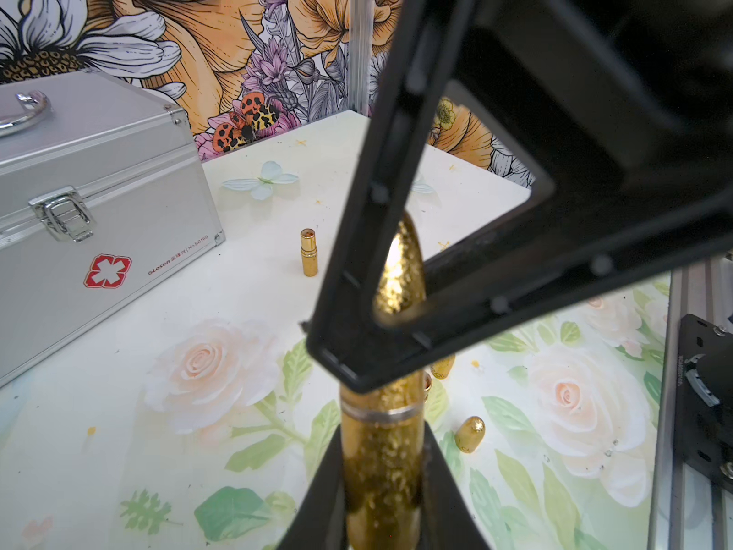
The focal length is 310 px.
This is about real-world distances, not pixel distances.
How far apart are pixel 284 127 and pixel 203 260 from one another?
0.418 metres

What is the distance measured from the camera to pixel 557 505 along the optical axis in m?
0.250

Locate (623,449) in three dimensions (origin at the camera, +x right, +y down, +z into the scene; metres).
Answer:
(0.242, 0.153, 0.279)

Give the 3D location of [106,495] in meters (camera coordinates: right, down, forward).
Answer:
(-0.193, 0.155, 0.249)

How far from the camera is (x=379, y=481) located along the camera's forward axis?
0.225 feet

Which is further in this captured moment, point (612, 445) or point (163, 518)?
point (612, 445)

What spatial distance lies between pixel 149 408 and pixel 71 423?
58 millimetres

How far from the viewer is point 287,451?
271 millimetres

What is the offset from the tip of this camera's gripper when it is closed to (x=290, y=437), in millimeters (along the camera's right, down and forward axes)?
(-71, 84, 182)

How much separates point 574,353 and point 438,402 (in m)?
0.177

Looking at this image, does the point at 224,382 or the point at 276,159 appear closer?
the point at 224,382

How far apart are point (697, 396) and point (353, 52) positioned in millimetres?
844

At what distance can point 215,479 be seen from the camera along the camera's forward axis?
0.257 metres

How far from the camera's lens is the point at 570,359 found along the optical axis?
0.339m

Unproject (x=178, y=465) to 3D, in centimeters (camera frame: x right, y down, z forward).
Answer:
(-15.0, 14.3, 26.3)

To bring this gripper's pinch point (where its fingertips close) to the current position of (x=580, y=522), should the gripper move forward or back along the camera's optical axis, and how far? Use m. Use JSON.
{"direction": "forward", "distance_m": 0.147}

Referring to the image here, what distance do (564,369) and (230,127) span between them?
2.185 ft

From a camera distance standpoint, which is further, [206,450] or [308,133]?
[308,133]

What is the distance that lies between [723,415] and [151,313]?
0.596 metres

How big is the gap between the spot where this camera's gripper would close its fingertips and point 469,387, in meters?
0.246

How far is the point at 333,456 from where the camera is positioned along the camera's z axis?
8.1 centimetres

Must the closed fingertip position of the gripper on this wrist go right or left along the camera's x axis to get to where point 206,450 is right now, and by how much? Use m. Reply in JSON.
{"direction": "left", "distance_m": 0.138}

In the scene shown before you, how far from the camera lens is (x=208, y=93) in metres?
0.549

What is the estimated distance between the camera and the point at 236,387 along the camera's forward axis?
30.6cm

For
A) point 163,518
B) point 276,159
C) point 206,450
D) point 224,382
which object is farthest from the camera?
point 276,159

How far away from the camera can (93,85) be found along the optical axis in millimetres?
334

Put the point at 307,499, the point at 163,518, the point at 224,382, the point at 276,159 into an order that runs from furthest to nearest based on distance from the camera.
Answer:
the point at 276,159 → the point at 224,382 → the point at 163,518 → the point at 307,499
